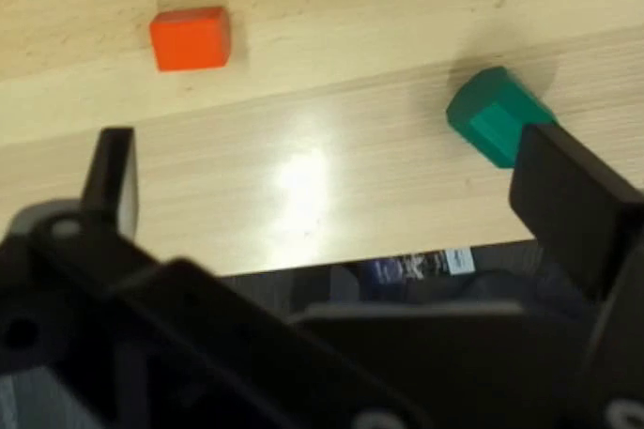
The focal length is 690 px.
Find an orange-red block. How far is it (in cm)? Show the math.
Location: (190, 32)
Endpoints: (152, 42), (229, 35)
Apparent size = √((229 − 152)² + (42 − 35)²) = 77 px
Real size ≈ 4.1 cm
Distance = focal length × real size ÷ apparent size = 690 × 4.1 ÷ 77 = 36.7 cm
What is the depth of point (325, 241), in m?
0.430
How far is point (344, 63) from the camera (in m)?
0.370
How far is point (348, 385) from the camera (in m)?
0.071
